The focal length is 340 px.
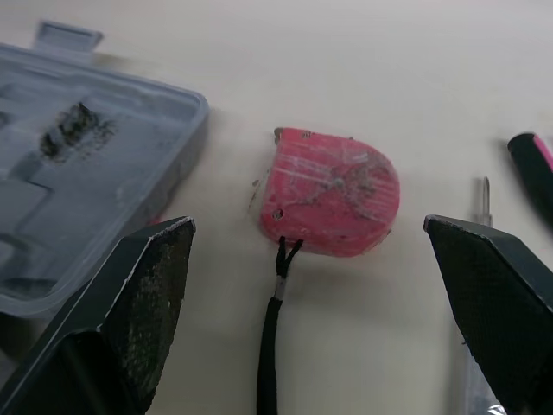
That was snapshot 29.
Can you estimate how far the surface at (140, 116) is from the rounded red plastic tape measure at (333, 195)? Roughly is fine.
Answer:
About 11 centimeters.
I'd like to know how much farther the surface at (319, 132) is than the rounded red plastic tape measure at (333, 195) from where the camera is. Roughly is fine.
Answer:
About 4 centimeters.
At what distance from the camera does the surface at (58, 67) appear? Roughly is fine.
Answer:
About 19 centimeters.
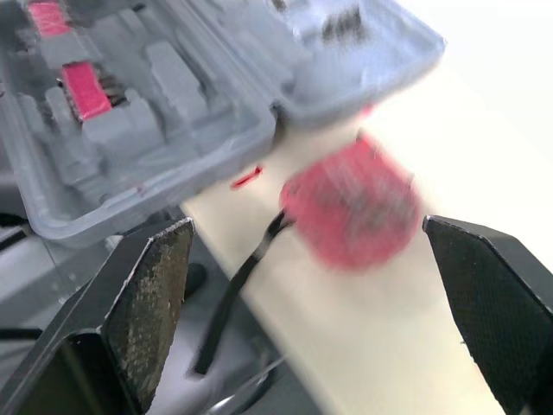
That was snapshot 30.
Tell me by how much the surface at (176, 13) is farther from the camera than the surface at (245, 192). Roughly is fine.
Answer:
About 6 centimeters.
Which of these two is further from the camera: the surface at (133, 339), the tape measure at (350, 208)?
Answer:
The tape measure at (350, 208).
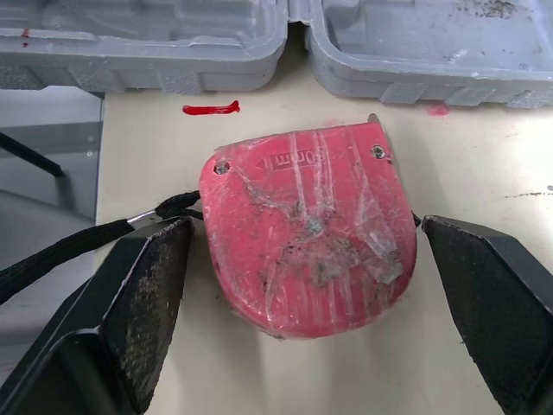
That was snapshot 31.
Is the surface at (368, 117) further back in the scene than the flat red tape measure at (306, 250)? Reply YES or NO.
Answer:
YES.
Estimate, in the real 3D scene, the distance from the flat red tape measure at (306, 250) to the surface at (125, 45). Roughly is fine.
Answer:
About 8 centimeters.
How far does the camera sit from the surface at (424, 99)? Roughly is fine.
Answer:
About 13 centimeters.
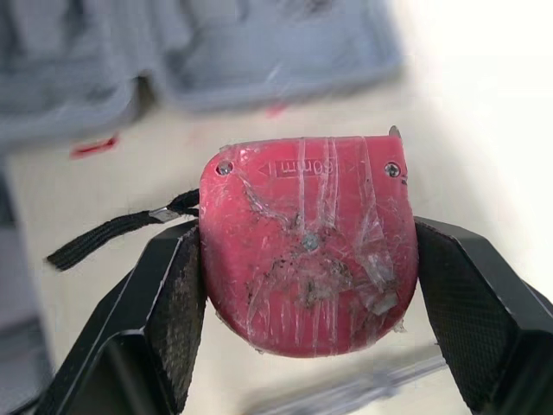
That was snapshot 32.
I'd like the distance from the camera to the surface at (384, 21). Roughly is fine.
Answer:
About 18 centimeters.
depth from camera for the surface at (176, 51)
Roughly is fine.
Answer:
About 15 centimeters.
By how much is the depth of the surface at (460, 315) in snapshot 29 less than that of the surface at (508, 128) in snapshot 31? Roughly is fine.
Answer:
5 centimeters.
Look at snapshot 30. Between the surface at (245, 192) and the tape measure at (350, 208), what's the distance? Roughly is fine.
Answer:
About 5 centimeters.
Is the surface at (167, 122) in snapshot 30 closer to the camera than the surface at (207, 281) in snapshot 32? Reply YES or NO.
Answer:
NO.
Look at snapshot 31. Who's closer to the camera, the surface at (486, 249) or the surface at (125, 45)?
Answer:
The surface at (486, 249).
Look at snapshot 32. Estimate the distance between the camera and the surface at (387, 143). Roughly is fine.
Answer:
About 9 centimeters.
